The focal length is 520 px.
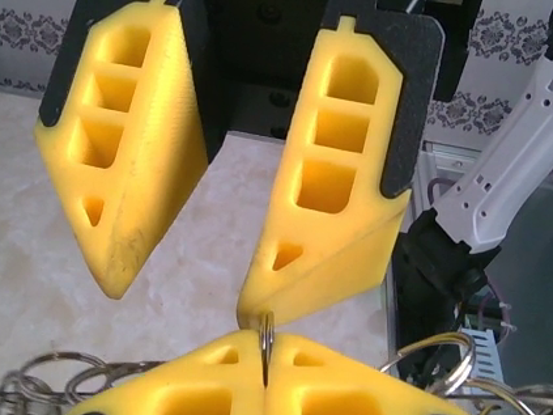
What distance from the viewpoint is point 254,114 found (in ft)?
0.54

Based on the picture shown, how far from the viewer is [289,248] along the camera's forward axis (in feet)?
0.34

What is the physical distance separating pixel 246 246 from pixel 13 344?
284 millimetres

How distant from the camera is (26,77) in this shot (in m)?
0.86

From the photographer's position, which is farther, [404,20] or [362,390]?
[404,20]

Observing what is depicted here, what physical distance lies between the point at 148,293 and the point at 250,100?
0.48 metres

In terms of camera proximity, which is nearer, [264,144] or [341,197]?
[341,197]

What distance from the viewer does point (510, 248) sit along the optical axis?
0.72 meters

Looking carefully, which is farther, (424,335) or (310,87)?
(424,335)

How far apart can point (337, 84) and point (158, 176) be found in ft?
0.15

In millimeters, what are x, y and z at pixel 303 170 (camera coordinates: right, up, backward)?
(6, 8, -106)

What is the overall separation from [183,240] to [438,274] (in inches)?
12.16

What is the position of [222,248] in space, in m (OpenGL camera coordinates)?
(-0.068, -0.051, -0.656)

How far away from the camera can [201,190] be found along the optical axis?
716 millimetres

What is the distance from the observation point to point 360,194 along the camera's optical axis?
0.10 m

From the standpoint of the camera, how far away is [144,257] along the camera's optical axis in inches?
4.78

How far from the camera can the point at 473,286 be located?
540 millimetres
